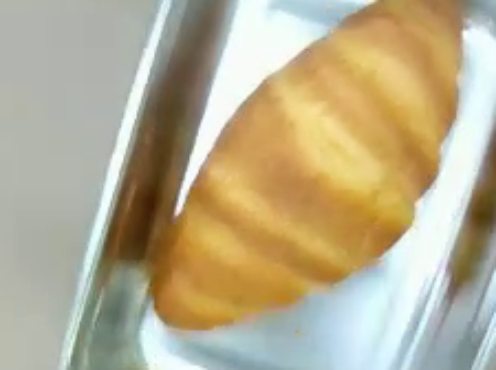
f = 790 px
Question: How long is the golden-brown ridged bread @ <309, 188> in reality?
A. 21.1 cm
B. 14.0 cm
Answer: B. 14.0 cm

